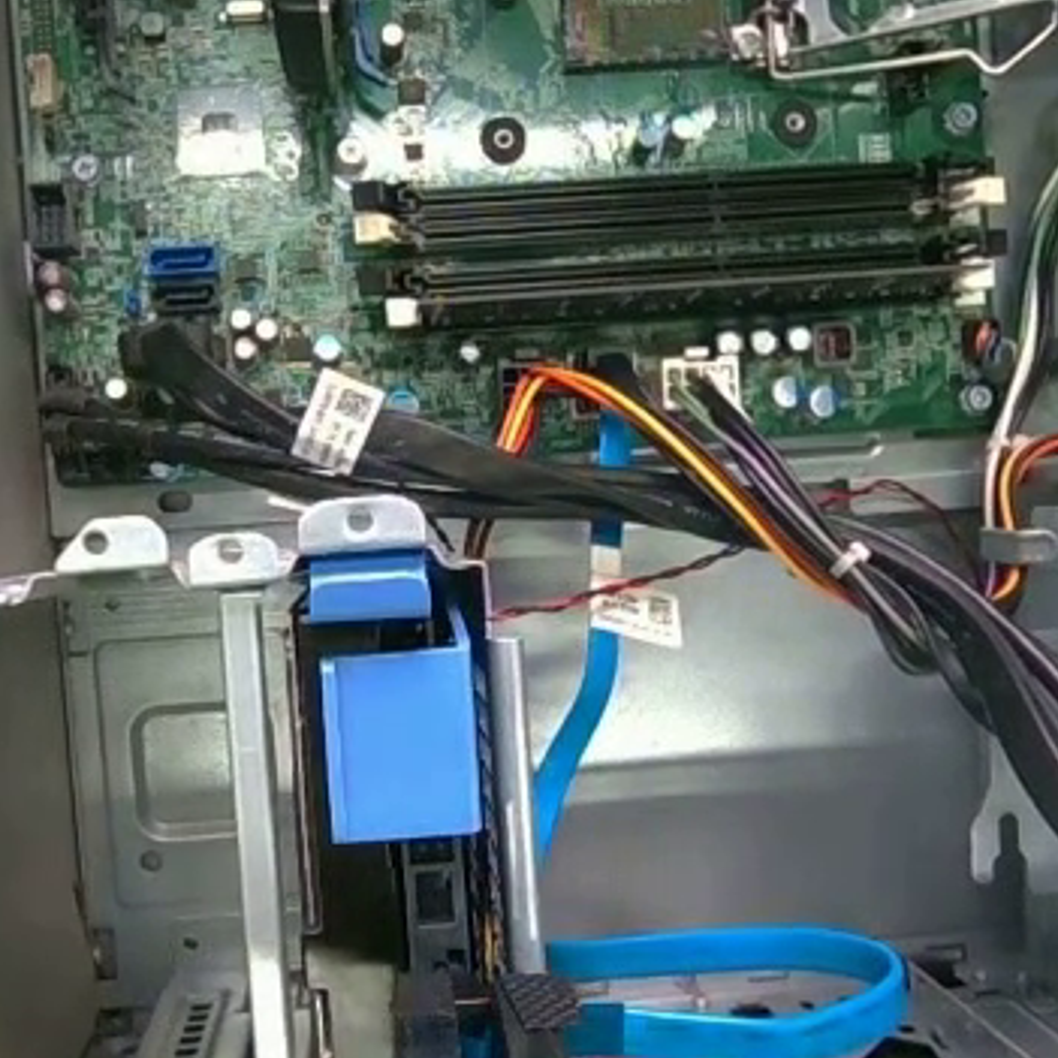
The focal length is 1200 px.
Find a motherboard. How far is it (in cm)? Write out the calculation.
Location: (423, 116)
Opposite edges: (25, 134), (984, 134)
Span in pixels = 984 − 25 = 959 px
True span ≈ 24.6 cm
Distance = focal length × true span ÷ span in pixels = 1200 × 24.6 ÷ 959 = 30.8 cm
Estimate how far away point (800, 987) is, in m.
0.326
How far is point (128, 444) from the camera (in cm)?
26.1
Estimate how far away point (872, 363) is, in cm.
30.9
